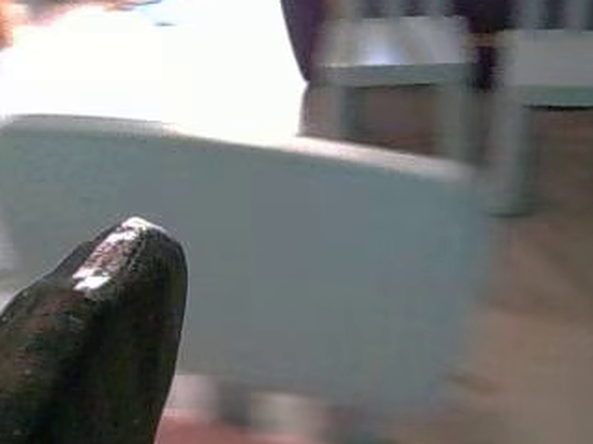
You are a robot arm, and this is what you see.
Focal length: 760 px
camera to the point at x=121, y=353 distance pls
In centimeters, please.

It's 8.0 centimeters away.

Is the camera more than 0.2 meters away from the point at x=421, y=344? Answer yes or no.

Yes

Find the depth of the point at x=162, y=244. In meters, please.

Close to 0.099 meters.

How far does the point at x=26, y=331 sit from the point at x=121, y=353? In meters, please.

0.011 meters

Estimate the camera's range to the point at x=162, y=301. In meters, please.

Estimated at 0.094 meters.

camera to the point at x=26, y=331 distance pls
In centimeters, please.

The camera is 7.3 centimeters from the point at x=26, y=331.

